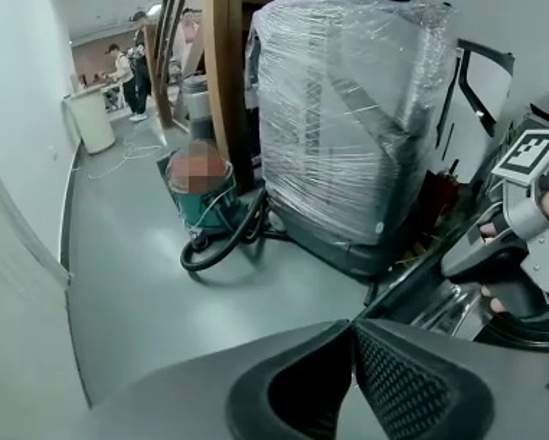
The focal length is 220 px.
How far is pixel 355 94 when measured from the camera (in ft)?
1.711

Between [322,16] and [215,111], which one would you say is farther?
[215,111]

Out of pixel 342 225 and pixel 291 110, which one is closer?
pixel 291 110

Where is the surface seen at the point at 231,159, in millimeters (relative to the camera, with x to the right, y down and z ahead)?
(-263, -353, 1301)

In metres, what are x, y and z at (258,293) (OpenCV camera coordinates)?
(-0.080, 0.329, 0.978)

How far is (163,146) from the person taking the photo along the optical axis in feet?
6.921

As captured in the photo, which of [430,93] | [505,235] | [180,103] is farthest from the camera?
[180,103]

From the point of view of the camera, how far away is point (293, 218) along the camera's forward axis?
1.009m

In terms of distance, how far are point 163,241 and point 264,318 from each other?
0.741 metres

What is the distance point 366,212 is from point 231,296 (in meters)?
0.695

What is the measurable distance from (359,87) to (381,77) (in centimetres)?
6.5

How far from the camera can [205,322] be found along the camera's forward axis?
2.990 ft

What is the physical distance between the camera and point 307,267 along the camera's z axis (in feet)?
3.400

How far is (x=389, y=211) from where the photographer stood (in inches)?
27.29

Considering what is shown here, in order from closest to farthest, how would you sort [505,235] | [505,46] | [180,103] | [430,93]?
[505,235] → [430,93] → [505,46] → [180,103]

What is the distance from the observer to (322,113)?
61.4 centimetres

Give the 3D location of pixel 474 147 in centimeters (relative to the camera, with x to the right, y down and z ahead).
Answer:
(108.9, -42.3, 83.5)

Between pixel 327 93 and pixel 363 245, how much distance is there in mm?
577

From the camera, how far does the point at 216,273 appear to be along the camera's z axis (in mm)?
1078

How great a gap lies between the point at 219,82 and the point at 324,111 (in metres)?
0.689

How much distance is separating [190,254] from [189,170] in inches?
16.76

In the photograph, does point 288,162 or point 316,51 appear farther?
point 288,162

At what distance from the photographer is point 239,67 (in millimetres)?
1011
